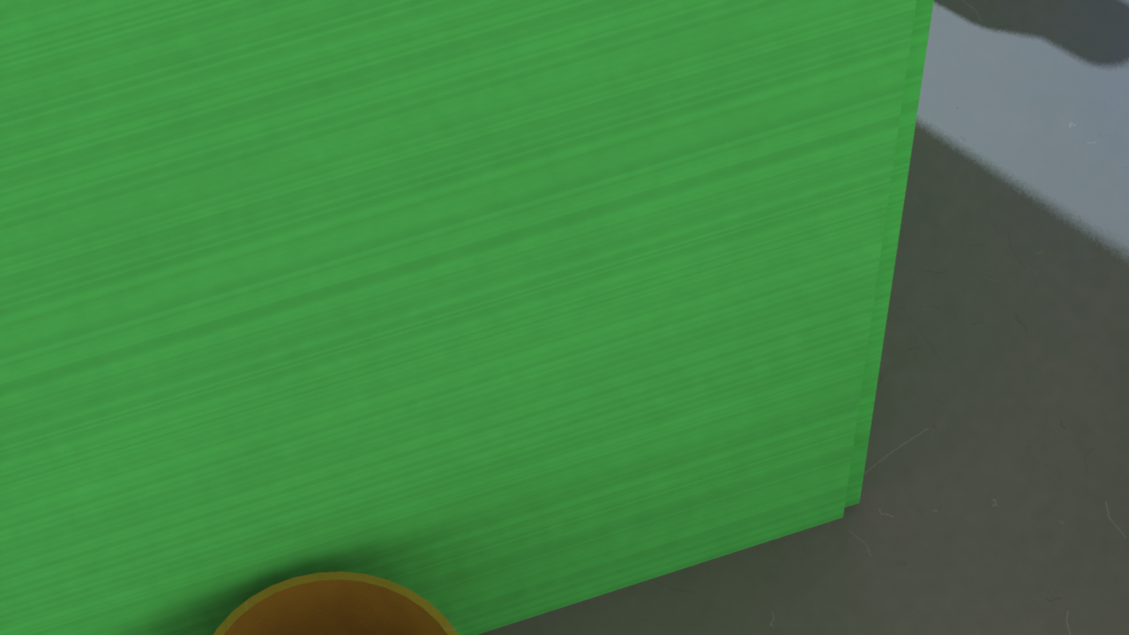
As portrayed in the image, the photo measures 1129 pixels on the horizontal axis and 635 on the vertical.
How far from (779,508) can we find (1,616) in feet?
0.942

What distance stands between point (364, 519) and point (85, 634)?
0.098m

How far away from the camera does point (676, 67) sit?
1.204 m

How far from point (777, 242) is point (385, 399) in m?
0.133

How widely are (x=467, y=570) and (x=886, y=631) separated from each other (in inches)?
6.04

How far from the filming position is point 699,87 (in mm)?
1217

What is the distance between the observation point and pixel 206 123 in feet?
3.749

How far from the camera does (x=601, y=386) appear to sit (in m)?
1.334

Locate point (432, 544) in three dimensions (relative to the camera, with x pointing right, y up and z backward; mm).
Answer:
(-44, -76, -1376)

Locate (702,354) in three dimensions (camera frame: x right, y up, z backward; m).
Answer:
(0.045, -0.012, -1.341)

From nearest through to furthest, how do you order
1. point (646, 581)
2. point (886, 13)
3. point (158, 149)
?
point (158, 149)
point (886, 13)
point (646, 581)

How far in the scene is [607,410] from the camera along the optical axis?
1348 millimetres

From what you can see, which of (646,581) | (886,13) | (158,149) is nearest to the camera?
(158,149)

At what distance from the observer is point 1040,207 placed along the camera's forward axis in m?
1.544

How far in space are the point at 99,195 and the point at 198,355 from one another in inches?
3.80

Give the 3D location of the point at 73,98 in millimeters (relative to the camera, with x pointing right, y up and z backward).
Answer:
(-132, 59, -1112)

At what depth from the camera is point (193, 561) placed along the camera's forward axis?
132.9 cm

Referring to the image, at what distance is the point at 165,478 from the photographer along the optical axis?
1.283 metres

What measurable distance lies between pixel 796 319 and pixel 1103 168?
0.252m

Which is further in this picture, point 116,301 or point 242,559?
point 242,559

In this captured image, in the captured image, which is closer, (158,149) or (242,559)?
(158,149)

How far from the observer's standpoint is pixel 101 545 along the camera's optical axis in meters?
1.301

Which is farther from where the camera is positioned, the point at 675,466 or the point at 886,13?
the point at 675,466
